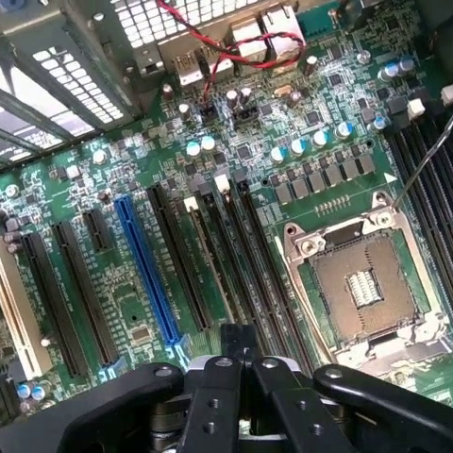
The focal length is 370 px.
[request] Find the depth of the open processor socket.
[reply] 22.0 cm
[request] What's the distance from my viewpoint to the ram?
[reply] 22.0 cm
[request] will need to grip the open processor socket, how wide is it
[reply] 7.8 cm
